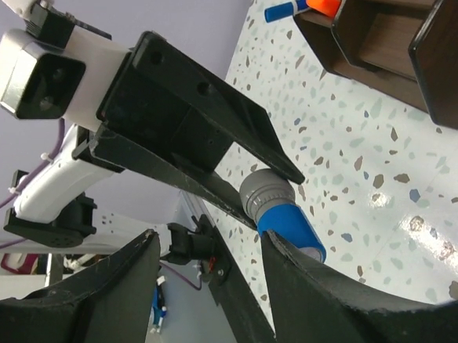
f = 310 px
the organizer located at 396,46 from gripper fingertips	11.1 inches
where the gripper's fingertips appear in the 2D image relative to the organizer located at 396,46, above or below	below
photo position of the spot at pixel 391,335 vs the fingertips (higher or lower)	lower
